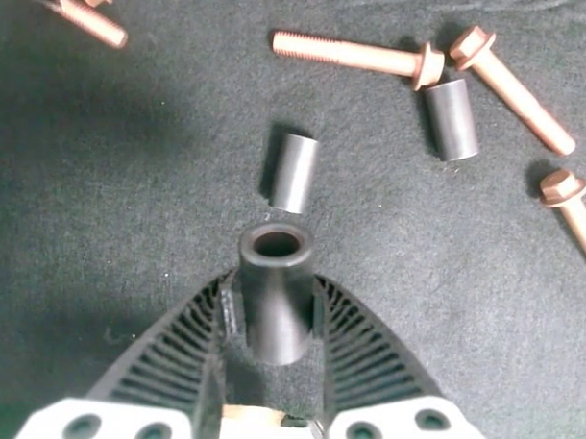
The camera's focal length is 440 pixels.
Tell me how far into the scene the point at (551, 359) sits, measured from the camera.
23.8 cm
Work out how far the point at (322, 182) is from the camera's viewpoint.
21.6 cm
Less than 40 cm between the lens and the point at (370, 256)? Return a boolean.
True
